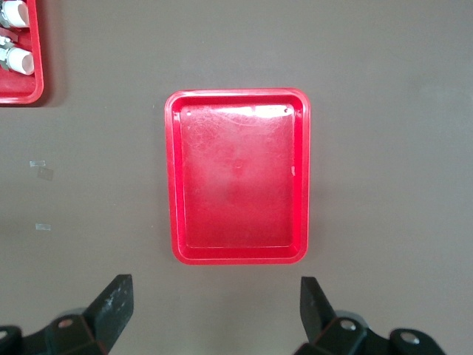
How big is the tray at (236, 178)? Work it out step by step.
Physical size ≈ 33.1 cm
Edges: (237, 89), (237, 264)
Size in pixels = 264 − 89 = 175 px
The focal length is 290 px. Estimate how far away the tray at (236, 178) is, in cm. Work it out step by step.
Distance = focal length × physical size / size in pixels = 290 × 33.1 / 175 = 54.9 cm
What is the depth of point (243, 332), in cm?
61.4
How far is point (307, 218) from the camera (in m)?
0.555
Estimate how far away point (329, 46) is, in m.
0.527
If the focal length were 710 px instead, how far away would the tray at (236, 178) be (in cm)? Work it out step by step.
Distance = focal length × physical size / size in pixels = 710 × 33.1 / 175 = 134.3 cm
